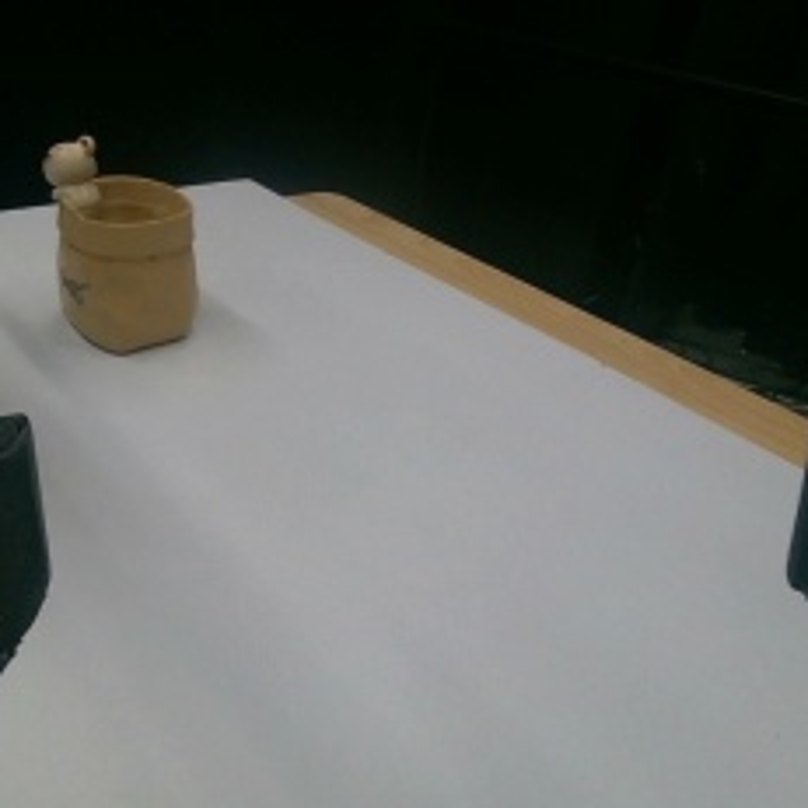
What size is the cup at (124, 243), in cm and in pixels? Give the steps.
Physical size ≈ 10.1 cm
Edges: (119, 175), (133, 346)
Size in pixels = √((133 - 119)² + (346 - 175)²) = 172 px
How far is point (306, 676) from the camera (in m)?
0.257
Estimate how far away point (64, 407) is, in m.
0.374
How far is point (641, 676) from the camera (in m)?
0.272
